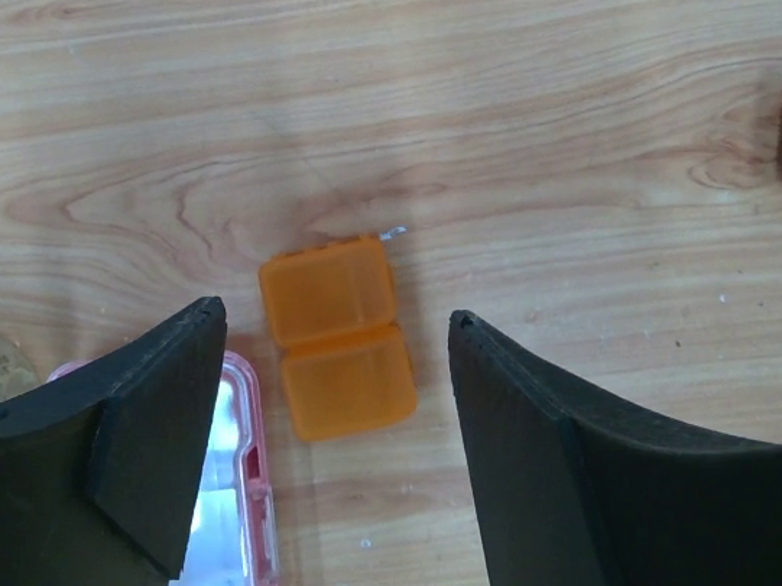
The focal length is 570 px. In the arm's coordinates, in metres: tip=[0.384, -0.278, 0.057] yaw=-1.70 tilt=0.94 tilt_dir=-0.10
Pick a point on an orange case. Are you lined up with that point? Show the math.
Orange case: at (328, 295)
Spot straight below the gripper: (333, 317)
Error right in the picture: about -0.002 m
Error up in the picture: about 0.006 m
Picture right, in the arm's axes = (cos(yaw), sin(yaw)) = (cos(-1.70), sin(-1.70)) = (-0.129, -0.992)
Picture up, in the arm's axes = (-sin(yaw), cos(yaw)) = (0.992, -0.129)
Move = error right * picture right + error up * picture up = -0.002 * (-0.129, -0.992) + 0.006 * (0.992, -0.129) = (0.006, 0.001) m
Goal = tip + move = (0.384, -0.278) + (0.006, 0.001) = (0.390, -0.277) m
Length of the move = sqrt(0.006^2 + 0.001^2) = 0.006 m
Lined up (within 0.02 m)? 0.006 < 0.02, so yes
